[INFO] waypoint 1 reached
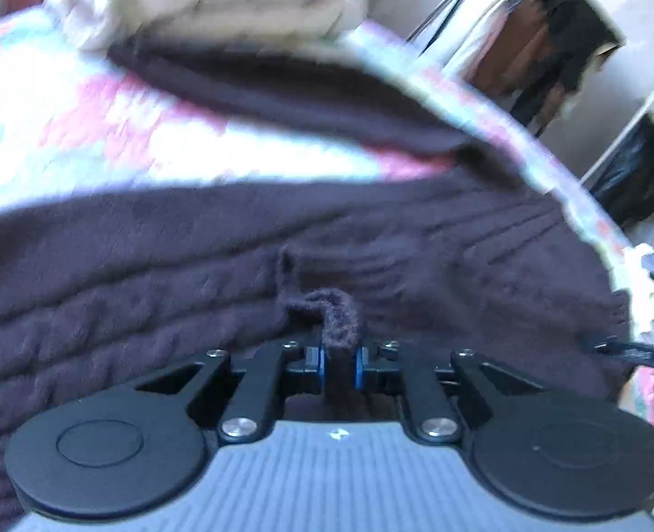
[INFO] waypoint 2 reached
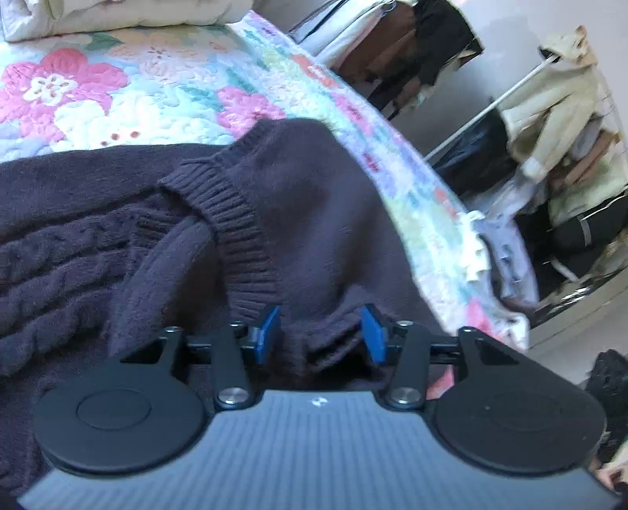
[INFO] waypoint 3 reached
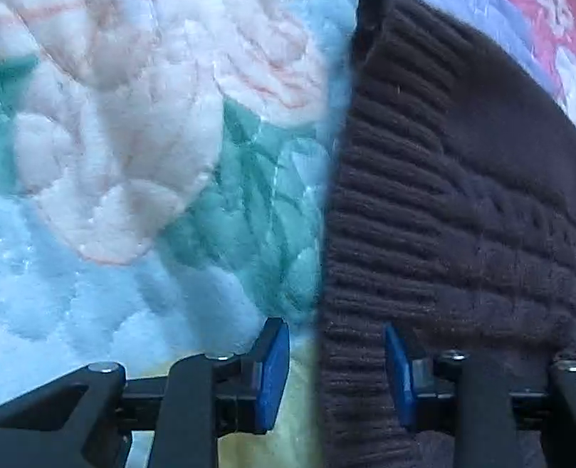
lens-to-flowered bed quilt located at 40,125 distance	116 millimeters
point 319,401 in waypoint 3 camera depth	154 millimeters
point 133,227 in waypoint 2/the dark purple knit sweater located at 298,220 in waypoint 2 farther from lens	The dark purple knit sweater located at 298,220 in waypoint 2
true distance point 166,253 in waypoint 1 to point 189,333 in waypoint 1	43 millimeters
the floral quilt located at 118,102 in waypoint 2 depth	204 millimeters
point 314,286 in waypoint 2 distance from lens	193 millimeters
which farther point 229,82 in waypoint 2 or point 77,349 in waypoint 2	Point 229,82 in waypoint 2
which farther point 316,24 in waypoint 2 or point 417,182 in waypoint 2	Point 316,24 in waypoint 2
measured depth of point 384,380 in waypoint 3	163 millimeters
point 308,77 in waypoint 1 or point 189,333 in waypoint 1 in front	Point 189,333 in waypoint 1
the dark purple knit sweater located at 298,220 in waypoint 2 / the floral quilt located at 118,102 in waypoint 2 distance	208 millimeters
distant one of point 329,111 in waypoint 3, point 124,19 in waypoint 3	Point 329,111 in waypoint 3
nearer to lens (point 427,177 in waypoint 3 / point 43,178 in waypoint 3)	Point 43,178 in waypoint 3
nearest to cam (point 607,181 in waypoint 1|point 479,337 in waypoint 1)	Point 479,337 in waypoint 1
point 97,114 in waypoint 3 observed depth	124 millimeters
